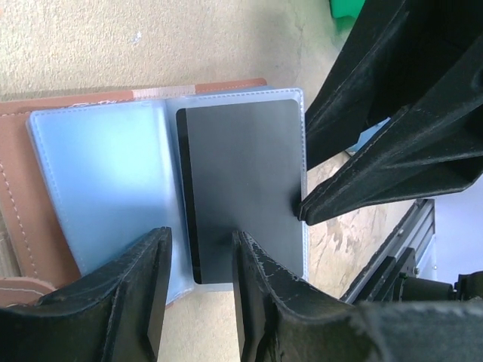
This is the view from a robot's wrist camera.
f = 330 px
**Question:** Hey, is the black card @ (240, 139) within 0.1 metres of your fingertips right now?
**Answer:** yes

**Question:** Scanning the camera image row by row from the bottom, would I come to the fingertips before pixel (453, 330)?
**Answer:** no

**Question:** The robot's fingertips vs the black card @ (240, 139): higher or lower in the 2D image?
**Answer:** lower

